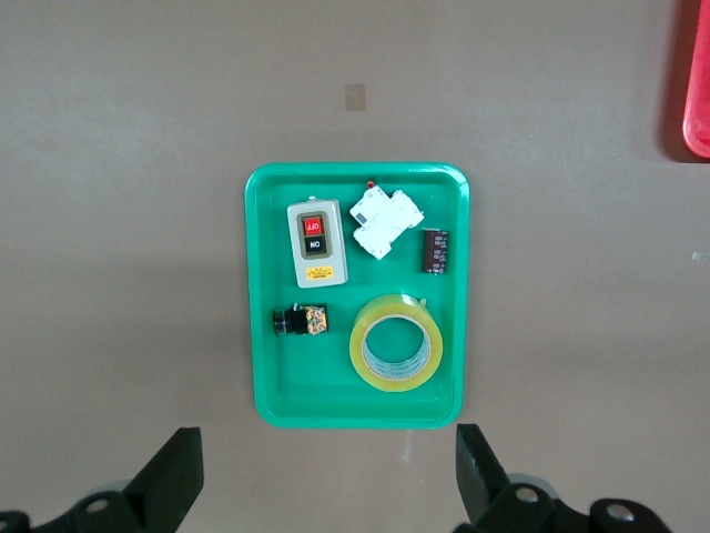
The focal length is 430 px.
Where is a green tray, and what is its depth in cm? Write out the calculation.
Pixel: (261, 334)
Edges: (357, 162), (357, 428)
Apparent span = 428 - 162 = 266 px
Physical span ≈ 33.4 cm
Depth = focal length * physical span / apparent span = 430 * 33.4 / 266 = 54.0 cm
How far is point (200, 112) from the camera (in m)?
0.515
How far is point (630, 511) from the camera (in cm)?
9.4
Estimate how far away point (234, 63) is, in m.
0.504
